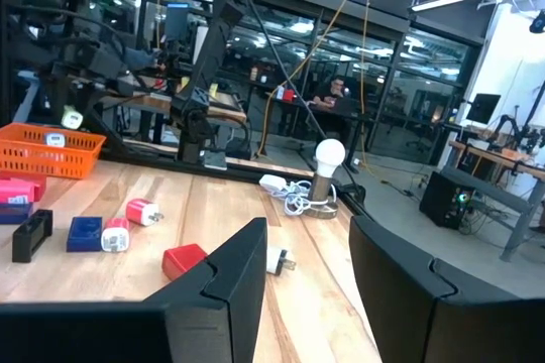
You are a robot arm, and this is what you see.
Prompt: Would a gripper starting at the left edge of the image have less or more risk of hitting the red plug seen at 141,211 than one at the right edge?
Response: More

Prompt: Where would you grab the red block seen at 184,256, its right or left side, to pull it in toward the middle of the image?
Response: Right

